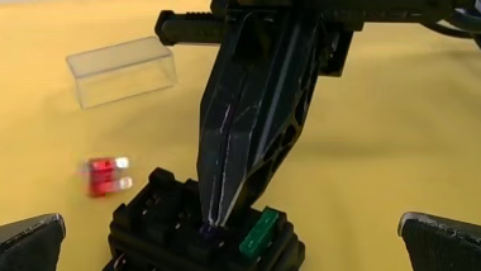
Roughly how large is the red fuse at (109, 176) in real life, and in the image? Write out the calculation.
Actual size ~ 1.8 cm
Edges: (107, 158), (111, 193)
Size in the image = sqrt((111 - 107)**2 + (193 - 158)**2) = 35 px
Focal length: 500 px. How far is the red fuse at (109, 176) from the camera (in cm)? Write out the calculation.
Depth = focal length * actual size / size in the image = 500 * 1.8 / 35 = 25.7 cm
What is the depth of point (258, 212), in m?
0.18
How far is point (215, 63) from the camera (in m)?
0.17
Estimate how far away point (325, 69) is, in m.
0.18
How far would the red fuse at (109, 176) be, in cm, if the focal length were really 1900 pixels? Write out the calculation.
Depth = focal length * actual size / size in the image = 1900 * 1.8 / 35 = 97.7 cm
